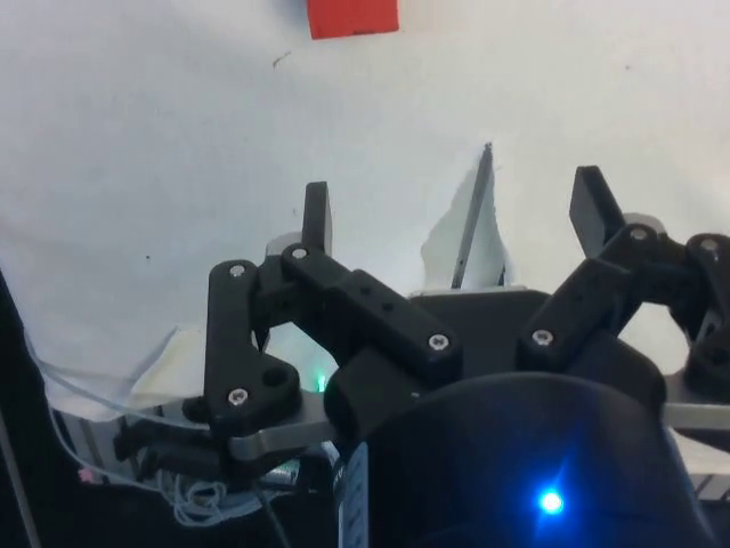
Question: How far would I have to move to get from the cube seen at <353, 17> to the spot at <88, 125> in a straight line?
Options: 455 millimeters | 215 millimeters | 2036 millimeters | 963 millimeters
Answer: 215 millimeters

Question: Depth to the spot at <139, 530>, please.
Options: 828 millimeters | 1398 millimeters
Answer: 828 millimeters

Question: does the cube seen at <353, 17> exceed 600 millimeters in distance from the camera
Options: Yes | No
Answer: No

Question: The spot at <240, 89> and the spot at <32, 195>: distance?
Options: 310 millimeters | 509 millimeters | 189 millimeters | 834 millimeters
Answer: 189 millimeters

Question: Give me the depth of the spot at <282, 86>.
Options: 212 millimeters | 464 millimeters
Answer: 464 millimeters

